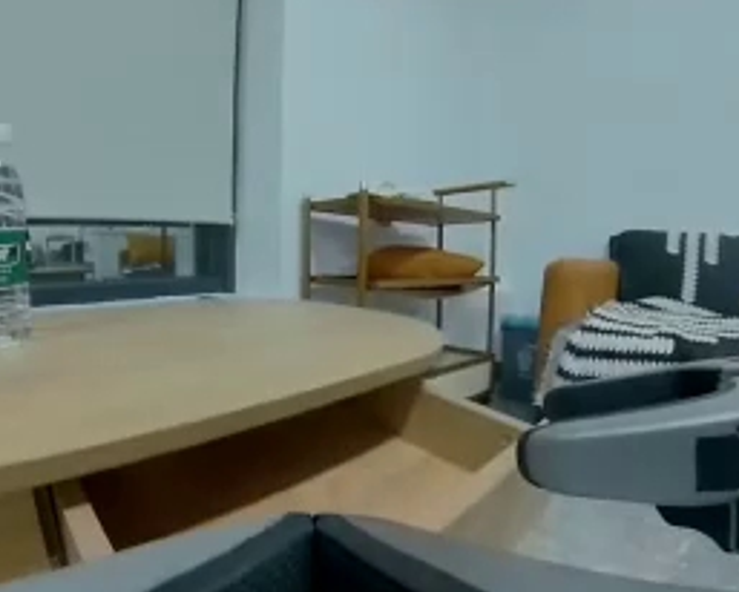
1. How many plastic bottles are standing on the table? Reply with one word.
One
2. The surface at (611, 268) is how far from the camera in metres? Tell me briefly.
1.42 m from the camera.
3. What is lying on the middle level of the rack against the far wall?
An orange cushion
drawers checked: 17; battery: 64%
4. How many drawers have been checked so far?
So far, 17 drawers have been checked.
5. In this picture, how far from the camera is the drawer seen at (337, 472) in metres? Tell me briefly.
Somewhere near 0.39 m.
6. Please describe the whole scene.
A room with pale walls has a light wooden table with rounded edges in the foreground, and an open, empty-looking drawer beneath it. Behind it are a wooden rack and a window with its blind mostly lowered. On the right is a seat draped with a black and white patterned cover, with grey and black robot parts in front of it.
